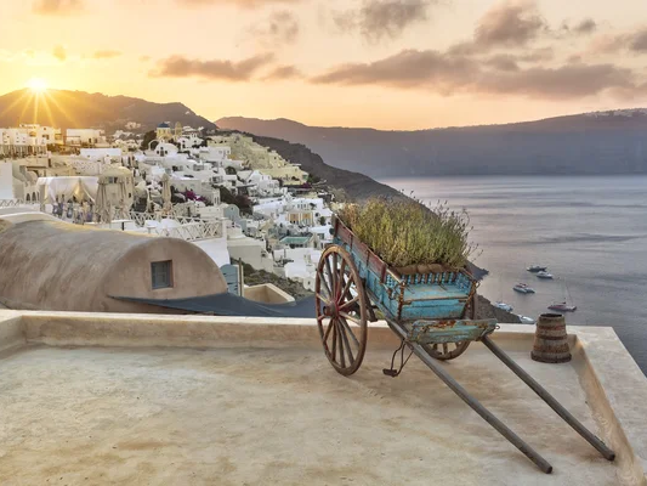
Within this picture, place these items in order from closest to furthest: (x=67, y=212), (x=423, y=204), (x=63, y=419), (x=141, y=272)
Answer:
(x=63, y=419) < (x=423, y=204) < (x=141, y=272) < (x=67, y=212)

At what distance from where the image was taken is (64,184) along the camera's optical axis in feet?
112

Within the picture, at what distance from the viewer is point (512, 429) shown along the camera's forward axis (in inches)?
165

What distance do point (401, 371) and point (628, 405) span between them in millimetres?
1620

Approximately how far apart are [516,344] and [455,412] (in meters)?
1.43

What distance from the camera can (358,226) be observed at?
531 cm

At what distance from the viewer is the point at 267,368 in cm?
535

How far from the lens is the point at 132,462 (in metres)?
3.73

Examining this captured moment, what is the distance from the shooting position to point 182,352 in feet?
19.2

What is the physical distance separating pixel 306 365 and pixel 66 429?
6.12 feet

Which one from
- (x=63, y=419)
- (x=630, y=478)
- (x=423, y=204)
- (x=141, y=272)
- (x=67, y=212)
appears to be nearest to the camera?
(x=630, y=478)

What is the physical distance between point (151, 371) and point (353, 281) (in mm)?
1684

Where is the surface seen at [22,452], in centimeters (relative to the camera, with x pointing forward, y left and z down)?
(390, 166, 115)

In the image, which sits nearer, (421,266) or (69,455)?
(69,455)

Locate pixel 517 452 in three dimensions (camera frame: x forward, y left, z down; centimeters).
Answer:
(382, -103, 111)

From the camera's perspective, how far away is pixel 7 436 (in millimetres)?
4126

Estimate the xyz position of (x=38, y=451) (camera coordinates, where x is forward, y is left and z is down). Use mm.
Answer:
(3907, 1575, 1149)

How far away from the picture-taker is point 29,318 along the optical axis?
6.30 meters

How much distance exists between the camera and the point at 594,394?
4537mm

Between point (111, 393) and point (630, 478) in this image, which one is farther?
point (111, 393)

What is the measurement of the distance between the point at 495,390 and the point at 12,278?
854cm

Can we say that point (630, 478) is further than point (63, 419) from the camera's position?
No

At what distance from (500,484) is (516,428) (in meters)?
0.81
